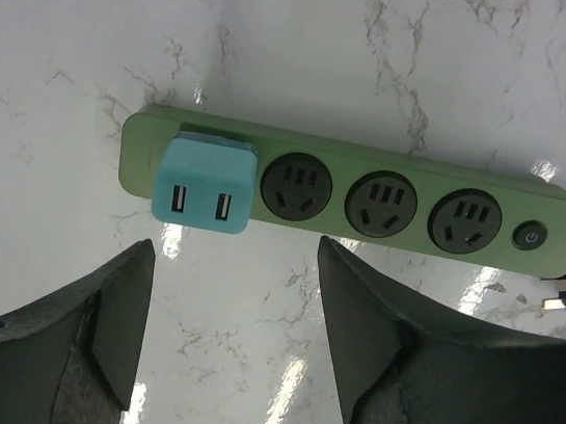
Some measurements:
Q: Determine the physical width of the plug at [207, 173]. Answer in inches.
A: 1.5 in
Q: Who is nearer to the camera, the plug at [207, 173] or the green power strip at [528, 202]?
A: the plug
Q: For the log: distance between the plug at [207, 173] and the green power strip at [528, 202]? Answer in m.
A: 0.165 m
